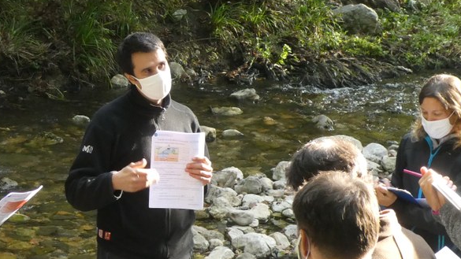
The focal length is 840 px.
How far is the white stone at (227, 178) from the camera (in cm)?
820.3
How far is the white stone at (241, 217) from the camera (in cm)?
725.0
